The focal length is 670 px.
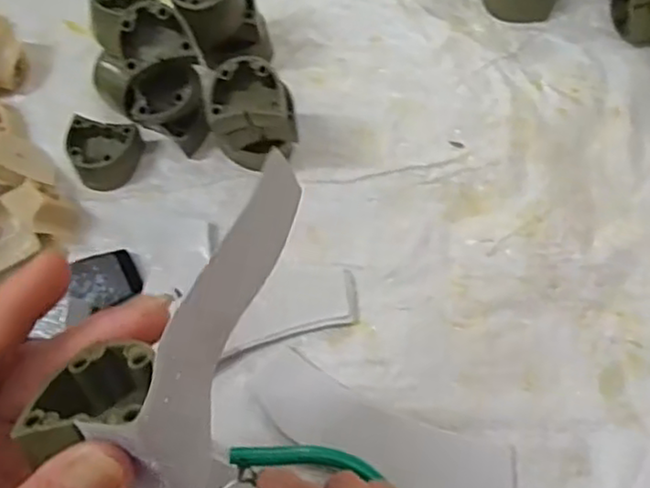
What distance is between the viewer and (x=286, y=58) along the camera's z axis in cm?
48.5

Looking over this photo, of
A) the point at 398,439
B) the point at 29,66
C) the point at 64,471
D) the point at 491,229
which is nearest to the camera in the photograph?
the point at 64,471

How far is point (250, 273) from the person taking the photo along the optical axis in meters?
0.259

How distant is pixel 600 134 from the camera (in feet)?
1.490

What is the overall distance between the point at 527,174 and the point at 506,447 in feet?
0.565

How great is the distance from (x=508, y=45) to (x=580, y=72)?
0.175 feet

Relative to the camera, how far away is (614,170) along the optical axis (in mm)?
444

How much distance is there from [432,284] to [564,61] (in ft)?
0.625

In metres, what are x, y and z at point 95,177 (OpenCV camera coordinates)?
(-0.157, -0.046, 0.453)

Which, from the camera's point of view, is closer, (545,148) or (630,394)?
(630,394)

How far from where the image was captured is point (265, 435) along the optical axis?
1.284 feet

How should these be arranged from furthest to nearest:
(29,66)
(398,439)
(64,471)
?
1. (29,66)
2. (398,439)
3. (64,471)

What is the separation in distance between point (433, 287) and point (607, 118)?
0.168m

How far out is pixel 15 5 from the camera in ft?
1.644

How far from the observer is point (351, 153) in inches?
18.05

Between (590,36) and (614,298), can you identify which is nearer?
(614,298)

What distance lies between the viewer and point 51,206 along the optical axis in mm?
416

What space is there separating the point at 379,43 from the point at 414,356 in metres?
0.227

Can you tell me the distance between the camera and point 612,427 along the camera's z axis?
0.389 metres

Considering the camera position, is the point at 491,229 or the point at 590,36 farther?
the point at 590,36

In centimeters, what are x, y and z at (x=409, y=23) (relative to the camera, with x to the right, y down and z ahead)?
(6.1, -16.0, 49.1)

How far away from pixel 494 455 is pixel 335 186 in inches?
7.59

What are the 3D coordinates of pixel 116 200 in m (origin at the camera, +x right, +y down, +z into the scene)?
(-0.141, -0.030, 0.450)
